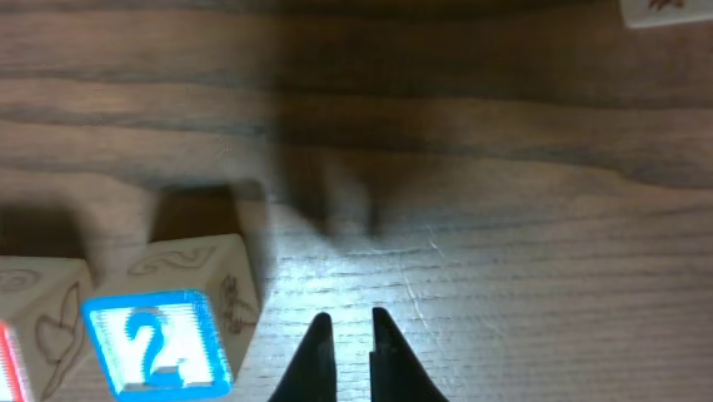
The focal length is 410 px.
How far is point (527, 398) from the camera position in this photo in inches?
5.16

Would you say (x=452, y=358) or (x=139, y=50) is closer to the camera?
(x=139, y=50)

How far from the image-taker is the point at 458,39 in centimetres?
9.8

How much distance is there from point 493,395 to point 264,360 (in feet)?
0.242

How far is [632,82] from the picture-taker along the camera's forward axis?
0.101 meters

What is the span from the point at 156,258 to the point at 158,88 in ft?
0.145

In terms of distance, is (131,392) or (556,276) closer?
(131,392)

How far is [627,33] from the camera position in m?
0.097

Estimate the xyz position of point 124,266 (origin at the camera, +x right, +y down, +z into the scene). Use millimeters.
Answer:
(-69, 19, 118)

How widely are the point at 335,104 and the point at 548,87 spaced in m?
0.053

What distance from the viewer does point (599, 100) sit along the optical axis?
10.2 cm

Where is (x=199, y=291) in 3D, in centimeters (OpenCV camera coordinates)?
(-3.4, 2.0, 8.7)

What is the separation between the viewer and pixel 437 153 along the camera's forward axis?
107 millimetres

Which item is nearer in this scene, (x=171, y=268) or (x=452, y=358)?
(x=171, y=268)

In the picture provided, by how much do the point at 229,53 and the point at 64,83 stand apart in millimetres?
45

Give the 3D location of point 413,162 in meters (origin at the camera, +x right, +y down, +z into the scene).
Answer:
(0.015, -0.010, 0.108)

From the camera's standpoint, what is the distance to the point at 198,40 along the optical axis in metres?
0.098

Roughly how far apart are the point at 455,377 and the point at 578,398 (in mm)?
40

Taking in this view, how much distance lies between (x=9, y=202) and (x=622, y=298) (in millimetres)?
179

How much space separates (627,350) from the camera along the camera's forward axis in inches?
4.91

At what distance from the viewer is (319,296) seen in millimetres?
120
